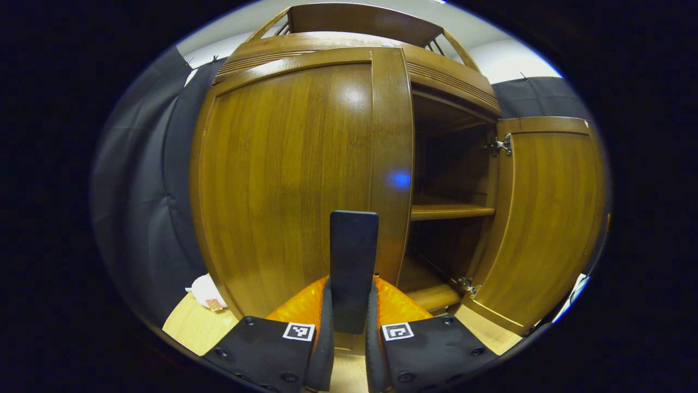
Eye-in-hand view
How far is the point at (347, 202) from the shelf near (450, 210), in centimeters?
22.1
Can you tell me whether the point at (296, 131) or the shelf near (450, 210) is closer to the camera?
point at (296, 131)
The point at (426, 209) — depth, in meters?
0.288
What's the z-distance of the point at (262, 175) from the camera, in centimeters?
14.8
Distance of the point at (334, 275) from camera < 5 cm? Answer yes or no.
No
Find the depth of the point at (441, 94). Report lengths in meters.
0.203
